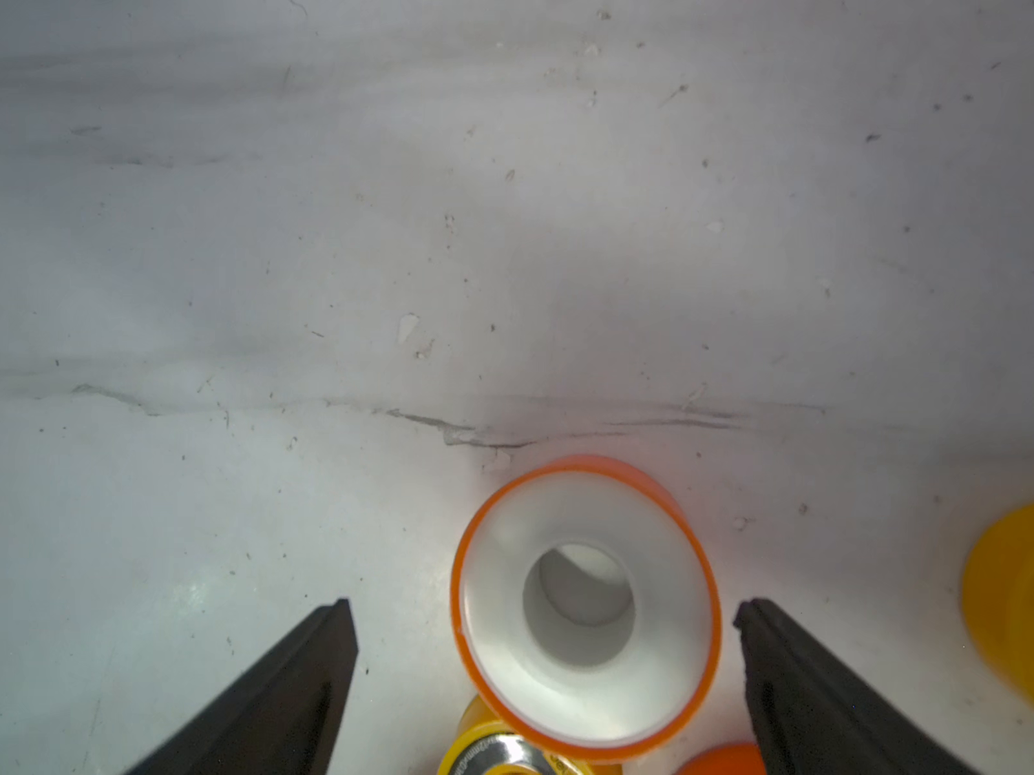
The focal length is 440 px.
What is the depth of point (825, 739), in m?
0.071
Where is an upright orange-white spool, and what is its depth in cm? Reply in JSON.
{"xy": [664, 605], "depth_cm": 11.5}
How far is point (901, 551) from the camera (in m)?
0.121
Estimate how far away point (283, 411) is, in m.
0.167
